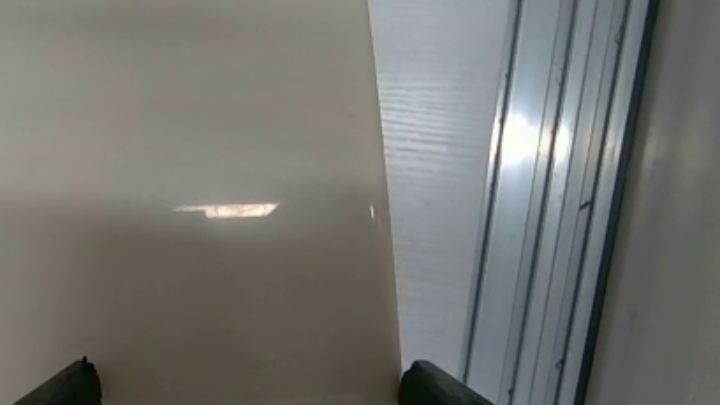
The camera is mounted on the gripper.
Q1. How far ahead of the fingertips is the cream drum at (39,162), measured along the gripper's pointing direction? Give it in inches. A rough figure will do. Use a full sentence.
A1. Measured along the approach axis, the fingertips are short of the cream drum at (39,162) by 1 inch.

